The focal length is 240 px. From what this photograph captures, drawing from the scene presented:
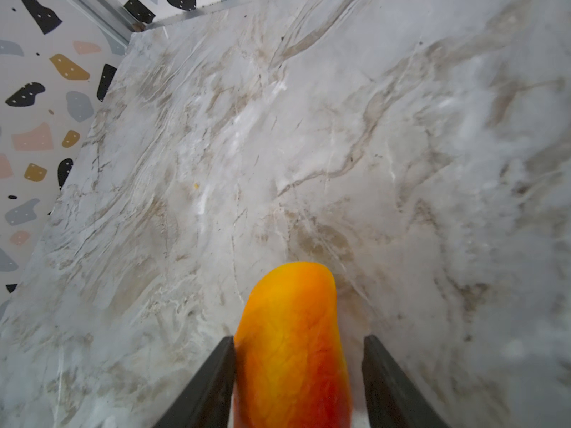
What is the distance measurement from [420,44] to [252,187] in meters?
0.130

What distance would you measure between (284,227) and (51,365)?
25.2 centimetres

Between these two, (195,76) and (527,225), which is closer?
(527,225)

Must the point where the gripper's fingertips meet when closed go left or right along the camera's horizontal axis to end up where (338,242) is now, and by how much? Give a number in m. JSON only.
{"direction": "right", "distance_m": 0.024}

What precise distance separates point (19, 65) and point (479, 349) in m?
0.525

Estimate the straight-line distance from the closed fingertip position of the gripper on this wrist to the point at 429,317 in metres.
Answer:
0.057

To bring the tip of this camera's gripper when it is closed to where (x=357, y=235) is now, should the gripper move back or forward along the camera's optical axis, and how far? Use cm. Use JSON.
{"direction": "forward", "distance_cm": 2.8}

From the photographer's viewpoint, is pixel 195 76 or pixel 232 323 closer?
pixel 232 323

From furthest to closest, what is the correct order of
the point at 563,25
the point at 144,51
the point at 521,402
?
the point at 144,51, the point at 563,25, the point at 521,402

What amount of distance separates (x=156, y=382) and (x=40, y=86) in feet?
1.316

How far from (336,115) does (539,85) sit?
95mm

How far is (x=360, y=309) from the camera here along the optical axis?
11.4cm

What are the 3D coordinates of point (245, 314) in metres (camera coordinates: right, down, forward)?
(-0.016, 0.040, 0.104)

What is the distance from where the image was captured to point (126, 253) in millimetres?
218

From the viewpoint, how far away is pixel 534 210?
0.297 feet

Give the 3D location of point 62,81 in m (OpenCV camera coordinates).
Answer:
(-0.313, -0.176, 0.357)

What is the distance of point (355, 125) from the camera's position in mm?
141

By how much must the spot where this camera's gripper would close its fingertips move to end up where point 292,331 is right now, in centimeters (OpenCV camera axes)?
(-0.2, -0.9, -0.7)

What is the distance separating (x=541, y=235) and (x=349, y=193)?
8.0 centimetres

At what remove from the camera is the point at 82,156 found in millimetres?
320

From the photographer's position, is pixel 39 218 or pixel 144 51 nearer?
pixel 144 51

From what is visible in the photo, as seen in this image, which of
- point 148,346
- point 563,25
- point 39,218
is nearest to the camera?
point 563,25

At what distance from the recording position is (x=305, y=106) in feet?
0.535

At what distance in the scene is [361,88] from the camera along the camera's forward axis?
5.71 inches

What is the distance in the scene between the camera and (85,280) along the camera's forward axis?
9.42 inches

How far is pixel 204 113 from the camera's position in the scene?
218mm

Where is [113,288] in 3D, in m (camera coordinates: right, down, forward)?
(-0.145, 0.059, 0.214)
